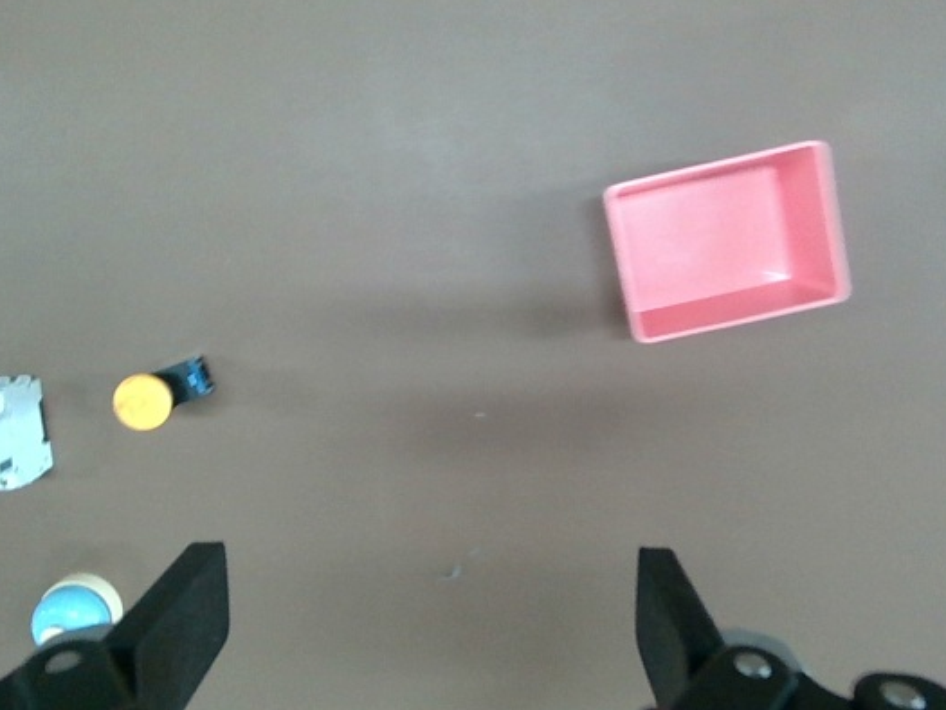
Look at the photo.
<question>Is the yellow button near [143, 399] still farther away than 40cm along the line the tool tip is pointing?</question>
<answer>No</answer>
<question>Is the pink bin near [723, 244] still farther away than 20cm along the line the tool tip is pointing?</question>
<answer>Yes</answer>
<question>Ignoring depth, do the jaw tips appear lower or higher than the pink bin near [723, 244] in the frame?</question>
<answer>Lower</answer>
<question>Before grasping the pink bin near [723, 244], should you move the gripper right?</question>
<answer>Yes</answer>
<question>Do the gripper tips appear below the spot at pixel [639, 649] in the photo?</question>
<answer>No</answer>
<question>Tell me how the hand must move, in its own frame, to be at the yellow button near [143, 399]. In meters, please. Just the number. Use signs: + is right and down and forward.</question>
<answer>-0.220, 0.036, 0.309</answer>
